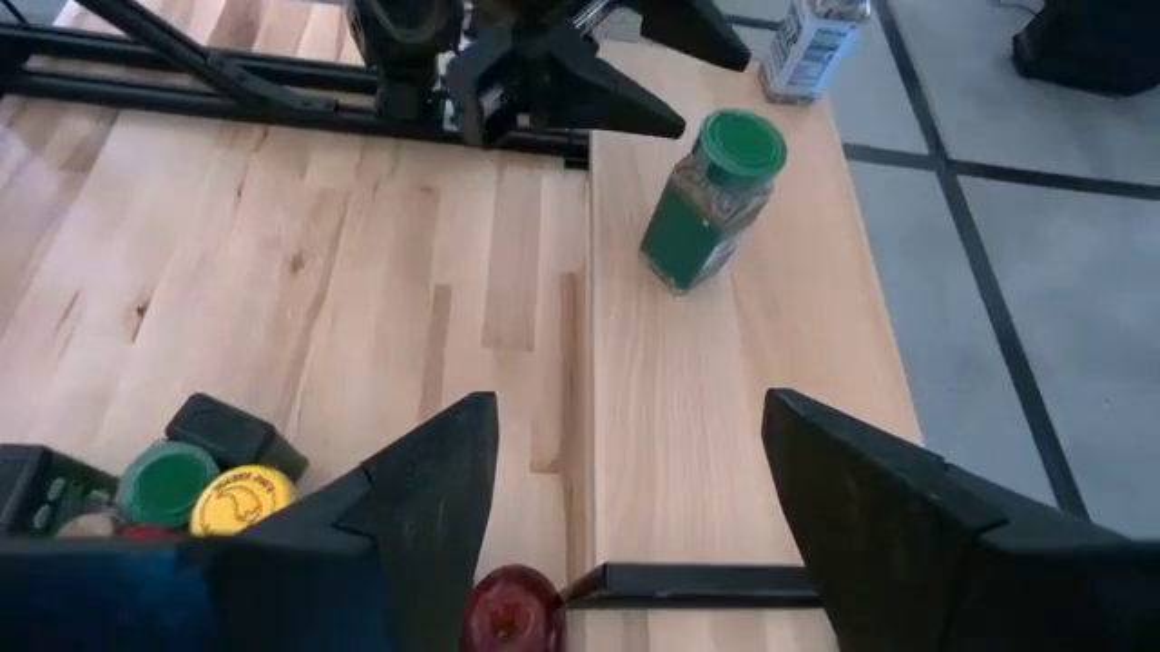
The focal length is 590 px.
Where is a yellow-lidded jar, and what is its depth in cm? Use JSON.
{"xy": [247, 491], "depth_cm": 31.1}
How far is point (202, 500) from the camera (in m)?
0.306
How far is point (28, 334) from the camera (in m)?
0.436
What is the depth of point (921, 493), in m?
0.067
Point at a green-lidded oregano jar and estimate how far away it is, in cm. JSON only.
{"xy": [718, 187], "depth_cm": 29.4}
